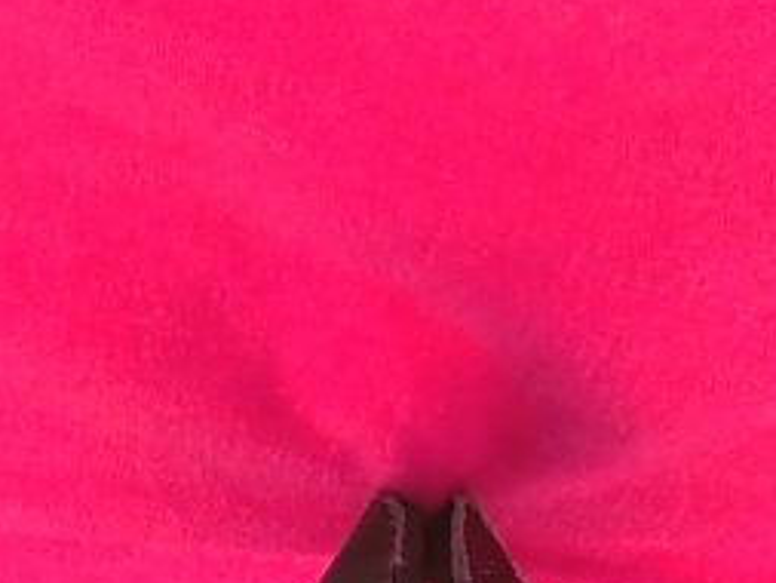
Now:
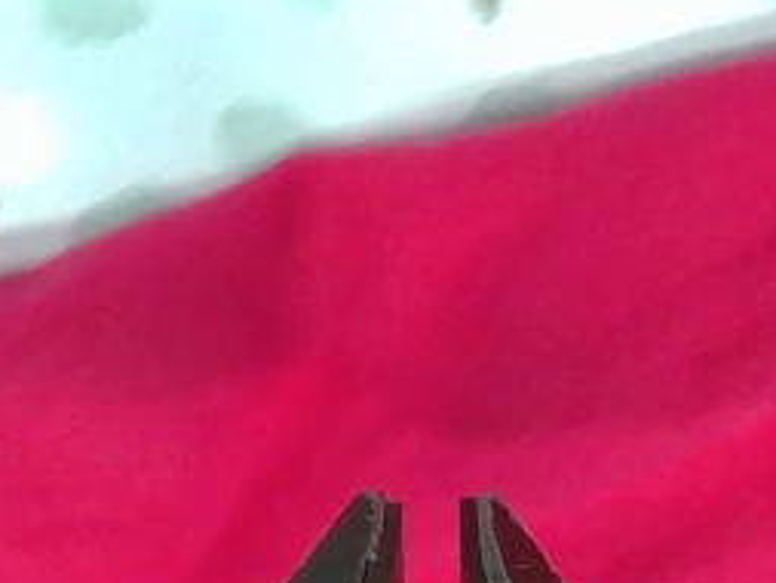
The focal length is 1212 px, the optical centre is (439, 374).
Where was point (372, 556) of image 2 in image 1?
on the gripper
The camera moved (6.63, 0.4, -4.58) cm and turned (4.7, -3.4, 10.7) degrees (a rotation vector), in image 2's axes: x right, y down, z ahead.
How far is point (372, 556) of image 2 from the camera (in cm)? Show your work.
In image 1: it moves with the camera, so can't triangulate
Depth by eye: about 12.0 cm
